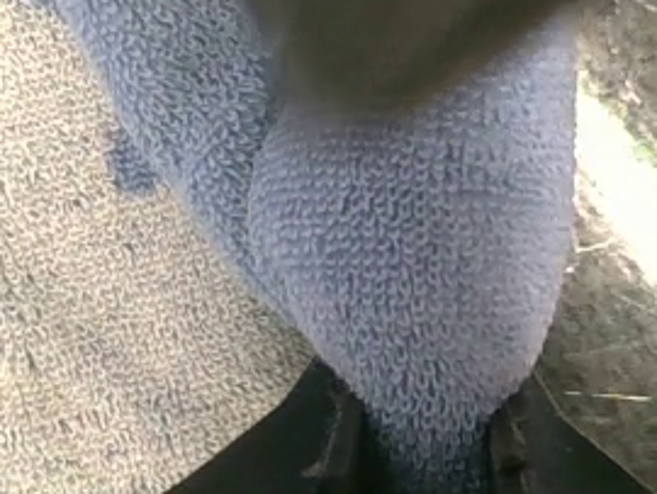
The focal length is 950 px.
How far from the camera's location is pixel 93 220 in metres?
0.137

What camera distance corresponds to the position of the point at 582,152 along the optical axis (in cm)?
15.2

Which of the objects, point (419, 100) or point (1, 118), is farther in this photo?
point (1, 118)

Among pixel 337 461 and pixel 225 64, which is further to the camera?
pixel 225 64

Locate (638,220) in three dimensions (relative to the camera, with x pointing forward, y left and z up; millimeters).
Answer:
(153, -52, 4)

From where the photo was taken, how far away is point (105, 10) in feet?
0.417

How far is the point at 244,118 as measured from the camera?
127 mm

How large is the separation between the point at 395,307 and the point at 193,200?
1.61 inches

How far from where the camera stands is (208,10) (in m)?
0.126

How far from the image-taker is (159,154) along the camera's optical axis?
13.1 centimetres

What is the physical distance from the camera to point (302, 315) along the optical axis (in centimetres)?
11.0

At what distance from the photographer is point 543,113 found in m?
0.105

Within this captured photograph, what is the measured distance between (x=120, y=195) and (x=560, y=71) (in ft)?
0.207

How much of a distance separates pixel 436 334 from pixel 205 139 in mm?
44

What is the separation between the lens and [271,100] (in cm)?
12.5

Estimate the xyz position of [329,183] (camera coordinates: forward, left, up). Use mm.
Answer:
(104, 0, 7)

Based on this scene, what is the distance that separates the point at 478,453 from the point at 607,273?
6.0 centimetres

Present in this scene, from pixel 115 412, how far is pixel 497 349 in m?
0.064

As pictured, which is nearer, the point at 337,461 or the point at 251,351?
the point at 337,461

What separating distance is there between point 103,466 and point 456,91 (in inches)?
3.13

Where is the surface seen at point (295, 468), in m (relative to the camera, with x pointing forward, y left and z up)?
(0.092, 0.003, -0.021)
